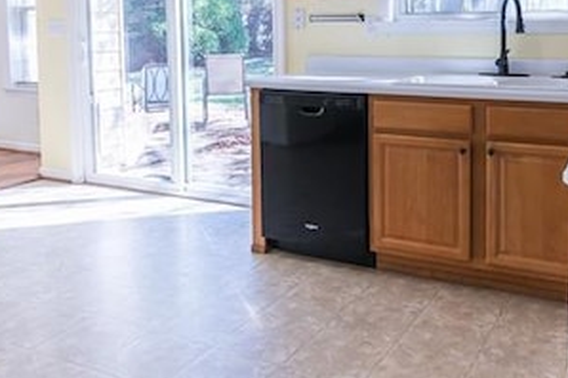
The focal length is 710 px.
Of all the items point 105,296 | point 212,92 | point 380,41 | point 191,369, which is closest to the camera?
point 191,369

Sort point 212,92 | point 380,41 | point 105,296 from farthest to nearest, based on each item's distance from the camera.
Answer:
1. point 212,92
2. point 380,41
3. point 105,296

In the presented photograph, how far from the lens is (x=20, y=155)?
272 inches

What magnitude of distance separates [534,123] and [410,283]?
96 centimetres

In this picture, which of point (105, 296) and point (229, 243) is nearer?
point (105, 296)

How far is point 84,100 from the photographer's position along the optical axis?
216 inches

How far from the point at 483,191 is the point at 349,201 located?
0.69 metres

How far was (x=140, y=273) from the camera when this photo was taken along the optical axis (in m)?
3.60

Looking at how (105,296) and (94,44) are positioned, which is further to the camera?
(94,44)

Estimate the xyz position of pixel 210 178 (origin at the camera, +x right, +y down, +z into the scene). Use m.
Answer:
(-0.50, -0.08, 5.07)

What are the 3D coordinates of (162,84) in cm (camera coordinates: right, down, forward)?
(-84, -74, 509)

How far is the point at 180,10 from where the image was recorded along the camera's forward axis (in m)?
4.82

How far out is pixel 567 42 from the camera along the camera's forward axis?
3.35 meters

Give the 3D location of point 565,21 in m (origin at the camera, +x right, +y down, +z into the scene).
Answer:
(1.40, -0.83, 3.33)

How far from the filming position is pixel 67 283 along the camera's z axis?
350cm

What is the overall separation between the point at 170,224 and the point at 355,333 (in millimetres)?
1933

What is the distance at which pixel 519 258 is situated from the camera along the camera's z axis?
2.98 meters

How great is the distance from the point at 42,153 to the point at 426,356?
414cm

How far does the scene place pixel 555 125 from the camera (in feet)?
9.16

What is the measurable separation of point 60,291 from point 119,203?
162cm

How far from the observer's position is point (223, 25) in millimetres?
4740

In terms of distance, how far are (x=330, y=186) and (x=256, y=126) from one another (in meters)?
0.53

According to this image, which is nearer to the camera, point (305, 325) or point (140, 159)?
point (305, 325)
